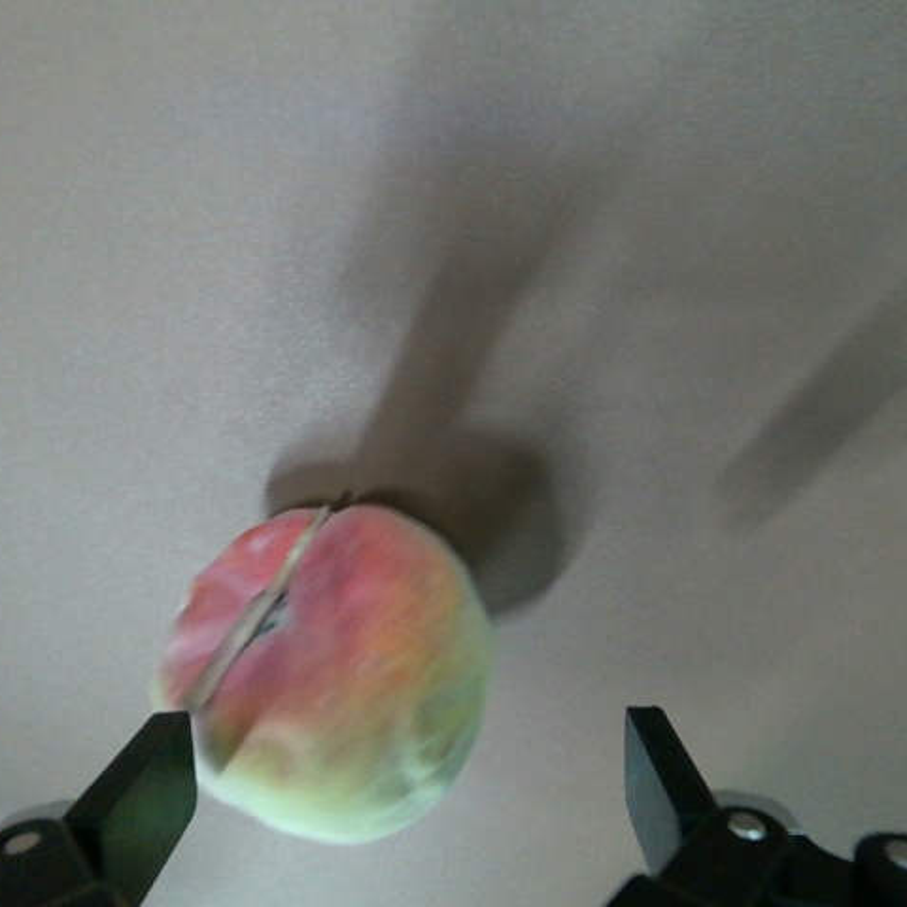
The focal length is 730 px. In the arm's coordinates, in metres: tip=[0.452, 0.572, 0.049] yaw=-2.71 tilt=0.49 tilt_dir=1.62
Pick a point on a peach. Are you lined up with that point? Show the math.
Peach: at (331, 671)
Going straight down, the gripper lands at: (411, 722)
Gap right in the picture ≈ -0.013 m
Gap up in the picture ≈ 0.026 m
Picture right, in the arm's axes = (cos(yaw), sin(yaw)) = (cos(-2.71), sin(-2.71)) = (-0.908, -0.418)
Picture up, in the arm's axes = (-sin(yaw), cos(yaw)) = (0.418, -0.908)
Move = gap right * picture right + gap up * picture up = -0.013 * (-0.908, -0.418) + 0.026 * (0.418, -0.908) = (0.023, -0.018) m
Target = tip + move = (0.452, 0.572) + (0.023, -0.018) = (0.475, 0.554) m
Length of the move = sqrt(0.023^2 + (-0.018)^2) = 0.029 m
Lined up (within 0.02 m)? 0.029 >= 0.02, so no
